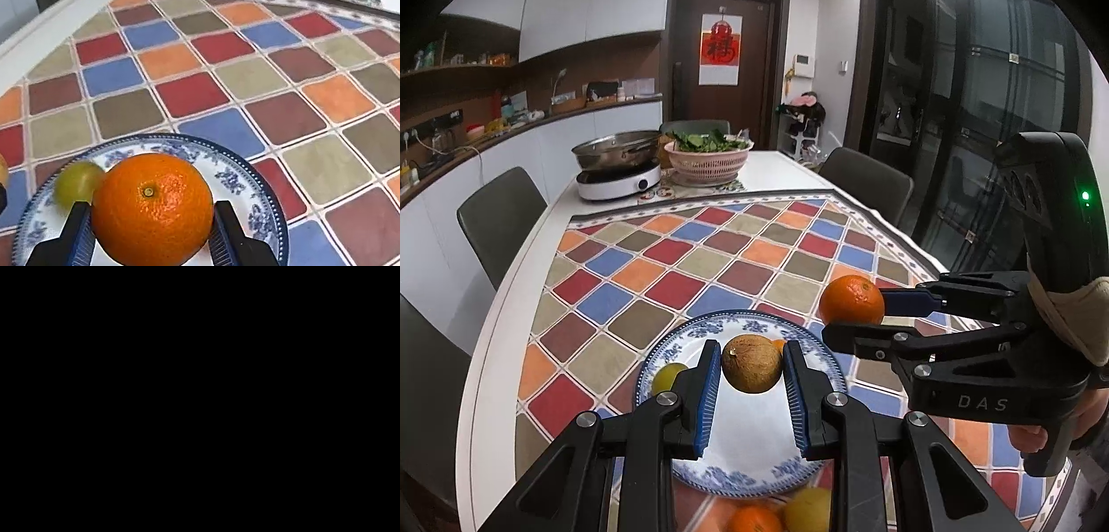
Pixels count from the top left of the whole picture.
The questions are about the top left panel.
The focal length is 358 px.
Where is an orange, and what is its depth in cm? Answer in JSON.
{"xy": [153, 211], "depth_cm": 10.2}
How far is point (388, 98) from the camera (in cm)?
35.2
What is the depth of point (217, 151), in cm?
31.5
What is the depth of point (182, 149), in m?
0.33
